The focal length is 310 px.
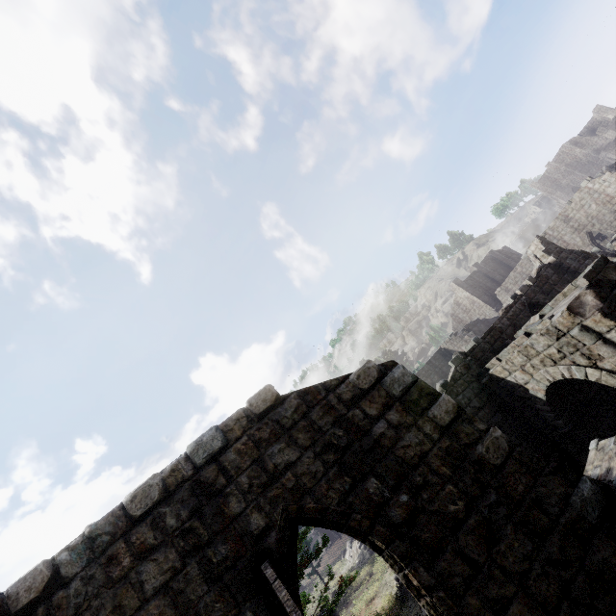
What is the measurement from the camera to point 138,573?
178 inches

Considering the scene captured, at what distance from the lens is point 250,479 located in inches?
203

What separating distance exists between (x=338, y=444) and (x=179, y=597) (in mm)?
3090

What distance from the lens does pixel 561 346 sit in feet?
29.6

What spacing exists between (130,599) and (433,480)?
4817 mm

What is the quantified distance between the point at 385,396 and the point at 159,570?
448cm

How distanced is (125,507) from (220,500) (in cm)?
152

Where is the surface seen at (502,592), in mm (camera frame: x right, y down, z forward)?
(2736, 3993, 4324)

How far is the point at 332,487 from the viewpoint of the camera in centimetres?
507

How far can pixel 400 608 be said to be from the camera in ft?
47.3

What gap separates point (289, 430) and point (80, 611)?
371 centimetres

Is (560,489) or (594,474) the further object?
(594,474)

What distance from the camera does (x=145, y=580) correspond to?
4.46 meters

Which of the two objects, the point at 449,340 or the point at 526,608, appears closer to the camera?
the point at 526,608

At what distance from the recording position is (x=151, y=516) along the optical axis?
193 inches

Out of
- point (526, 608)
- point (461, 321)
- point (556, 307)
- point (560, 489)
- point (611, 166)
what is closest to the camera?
point (526, 608)

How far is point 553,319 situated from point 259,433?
8683mm

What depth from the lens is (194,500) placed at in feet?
16.4

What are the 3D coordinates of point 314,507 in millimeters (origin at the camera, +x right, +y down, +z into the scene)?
(99, 3171, 4891)

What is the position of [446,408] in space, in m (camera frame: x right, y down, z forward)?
(2.56, 1.86, 5.70)

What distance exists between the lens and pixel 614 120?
67.6 m

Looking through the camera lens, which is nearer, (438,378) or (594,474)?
(594,474)

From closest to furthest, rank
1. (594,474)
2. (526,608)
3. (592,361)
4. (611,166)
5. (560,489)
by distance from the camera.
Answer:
(526,608) → (560,489) → (594,474) → (592,361) → (611,166)
